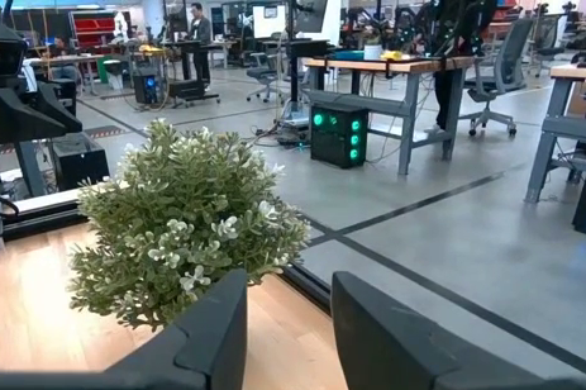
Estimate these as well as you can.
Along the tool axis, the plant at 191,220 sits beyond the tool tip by 7 inches.
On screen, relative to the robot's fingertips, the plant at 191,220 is higher.
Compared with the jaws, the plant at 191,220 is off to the left.
